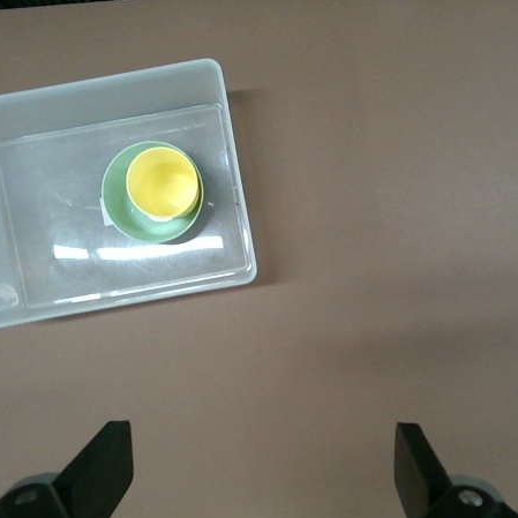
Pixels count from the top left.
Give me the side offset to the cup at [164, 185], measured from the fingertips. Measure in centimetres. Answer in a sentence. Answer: For the fingers to line up with the cup at [164, 185], the hand should shift 14.3cm to the left.
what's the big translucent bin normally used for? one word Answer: Storage
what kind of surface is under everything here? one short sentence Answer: It's a plain brown, flat surface.
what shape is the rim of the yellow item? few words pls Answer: round, like a circle
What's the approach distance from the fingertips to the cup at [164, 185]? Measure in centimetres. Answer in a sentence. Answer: The approach-axis offset between the TCP and the cup at [164, 185] is 38.2cm.
